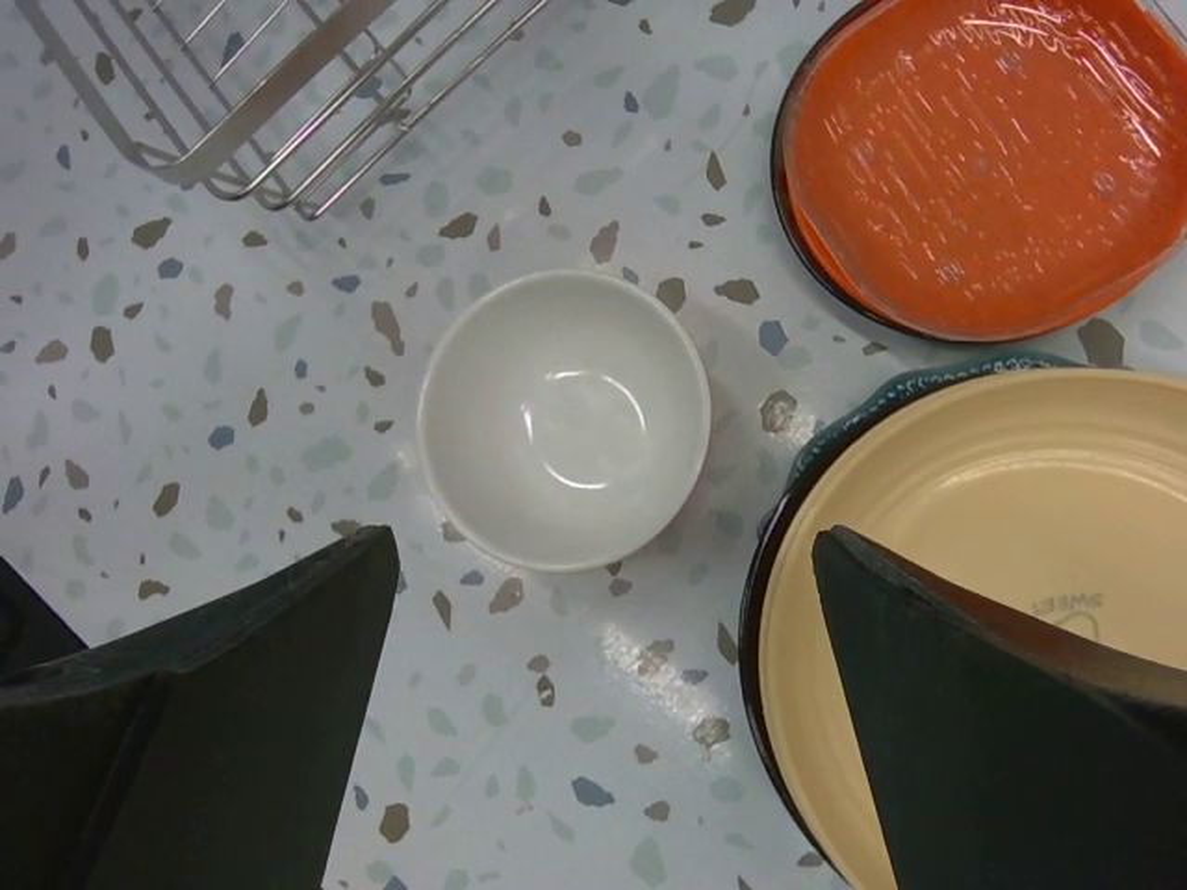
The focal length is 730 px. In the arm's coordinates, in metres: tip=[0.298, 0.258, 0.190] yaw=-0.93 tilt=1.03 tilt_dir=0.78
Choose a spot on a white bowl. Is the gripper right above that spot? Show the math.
White bowl: at (562, 425)
Going straight down, the gripper lands at: (696, 552)
Gap right in the image ≈ -0.061 m
Gap up in the image ≈ 0.058 m
Image right, in the arm's axes = (cos(yaw), sin(yaw)) = (cos(-0.93), sin(-0.93)) = (0.598, -0.802)
Image up, in the arm's axes = (-sin(yaw), cos(yaw)) = (0.802, 0.598)
Move = gap right * image right + gap up * image up = -0.061 * (0.598, -0.802) + 0.058 * (0.802, 0.598) = (0.010, 0.084) m
New position = tip + move = (0.298, 0.258) + (0.010, 0.084) = (0.308, 0.342) m
Length of the move = sqrt(0.010^2 + 0.084^2) = 0.085 m
Lined up (within 0.02 m)? 0.085 >= 0.02, so no
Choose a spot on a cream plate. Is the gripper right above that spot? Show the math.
Cream plate: at (1032, 486)
Going straight down, the gripper lands at: (696, 552)
Gap right in the image ≈ 0.121 m
Gap up in the image ≈ 0.022 m
Image right, in the arm's axes = (cos(yaw), sin(yaw)) = (cos(-0.93), sin(-0.93)) = (0.598, -0.802)
Image up, in the arm's axes = (-sin(yaw), cos(yaw)) = (0.802, 0.598)
Move = gap right * image right + gap up * image up = 0.121 * (0.598, -0.802) + 0.022 * (0.802, 0.598) = (0.090, -0.084) m
New position = tip + move = (0.298, 0.258) + (0.090, -0.084) = (0.388, 0.174) m
Length of the move = sqrt(0.090^2 + (-0.084)^2) = 0.123 m
Lined up (within 0.02 m)? 0.123 >= 0.02, so no
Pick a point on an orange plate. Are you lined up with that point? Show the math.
Orange plate: at (987, 149)
Going straight down, the gripper lands at: (696, 552)
Gap right in the image ≈ 0.121 m
Gap up in the image ≈ 0.158 m
Image right, in the arm's axes = (cos(yaw), sin(yaw)) = (cos(-0.93), sin(-0.93)) = (0.598, -0.802)
Image up, in the arm's axes = (-sin(yaw), cos(yaw)) = (0.802, 0.598)
Move = gap right * image right + gap up * image up = 0.121 * (0.598, -0.802) + 0.158 * (0.802, 0.598) = (0.199, -0.003) m
New position = tip + move = (0.298, 0.258) + (0.199, -0.003) = (0.497, 0.255) m
Length of the move = sqrt(0.199^2 + (-0.003)^2) = 0.199 m
Lined up (within 0.02 m)? 0.199 >= 0.02, so no
